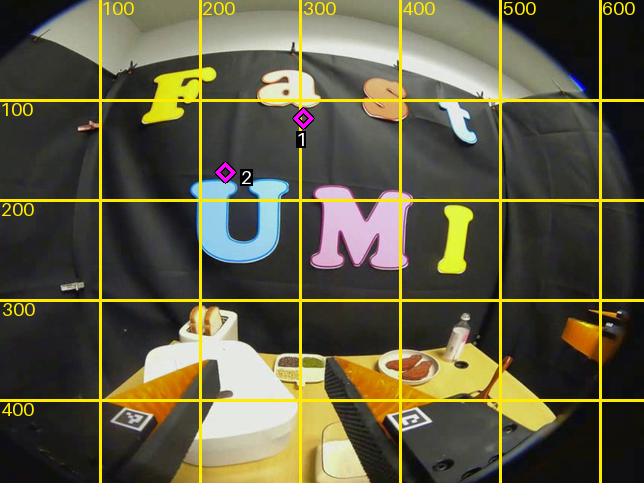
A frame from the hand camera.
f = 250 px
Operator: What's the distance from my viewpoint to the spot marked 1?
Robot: About 77 centimeters
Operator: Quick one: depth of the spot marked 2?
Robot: About 75 centimeters
